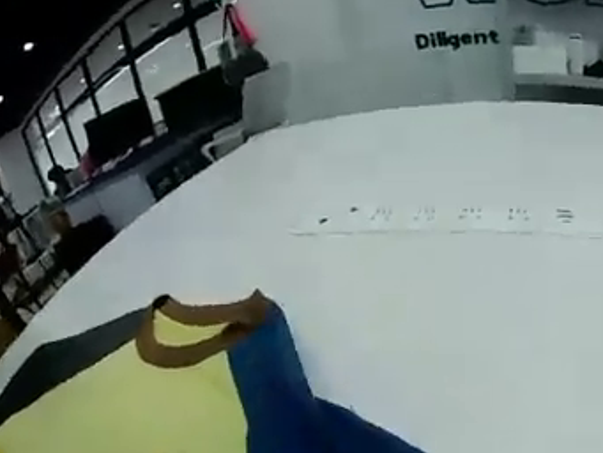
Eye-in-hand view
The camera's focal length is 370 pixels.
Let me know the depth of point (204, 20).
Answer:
around 3.204 metres
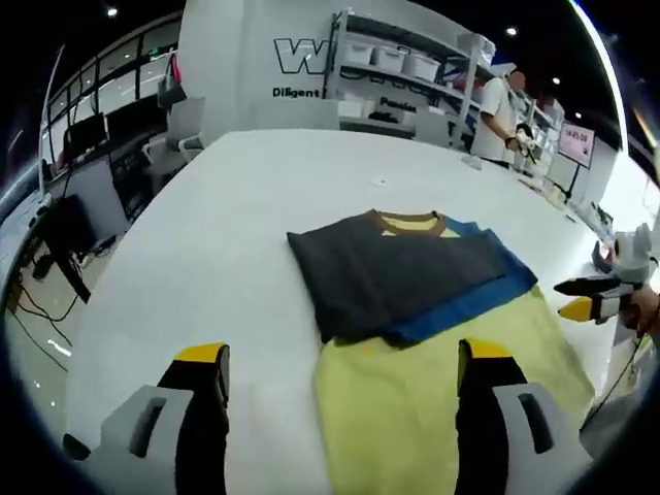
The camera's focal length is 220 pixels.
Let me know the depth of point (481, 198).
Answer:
around 0.261 metres
